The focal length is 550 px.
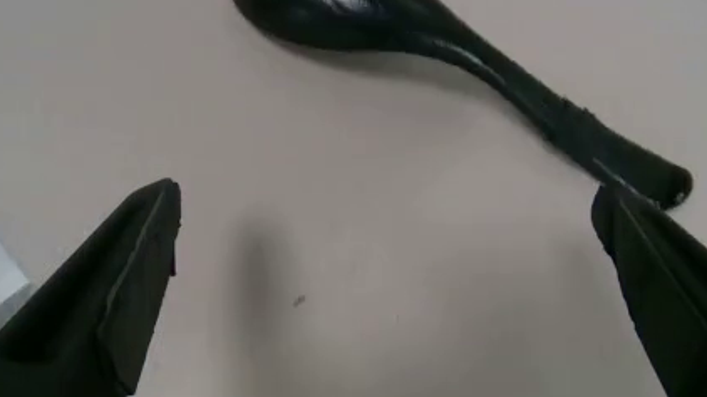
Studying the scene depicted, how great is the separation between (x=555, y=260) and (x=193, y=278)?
5.36 inches

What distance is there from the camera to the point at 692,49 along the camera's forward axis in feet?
0.809

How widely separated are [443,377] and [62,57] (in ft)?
0.573

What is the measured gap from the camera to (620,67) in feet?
0.775

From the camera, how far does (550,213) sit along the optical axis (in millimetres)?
216

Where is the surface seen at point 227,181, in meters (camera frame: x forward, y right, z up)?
(0.191, -0.044, 0.006)

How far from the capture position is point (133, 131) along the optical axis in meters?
0.188

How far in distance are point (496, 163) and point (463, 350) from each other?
0.073 m

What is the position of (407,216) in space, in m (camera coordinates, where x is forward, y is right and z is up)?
(0.203, 0.020, -0.007)

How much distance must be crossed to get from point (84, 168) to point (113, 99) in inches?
1.02

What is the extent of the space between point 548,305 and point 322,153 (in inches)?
4.11

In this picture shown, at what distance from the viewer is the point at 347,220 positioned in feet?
0.649

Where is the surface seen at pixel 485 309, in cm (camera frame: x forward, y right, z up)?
(20.4, 4.9, -4.1)

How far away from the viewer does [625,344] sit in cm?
21.2

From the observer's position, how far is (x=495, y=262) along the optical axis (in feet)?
0.681

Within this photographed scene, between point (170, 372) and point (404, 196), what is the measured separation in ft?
0.334

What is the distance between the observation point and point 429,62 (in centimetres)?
21.5

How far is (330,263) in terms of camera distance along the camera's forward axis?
0.194 meters
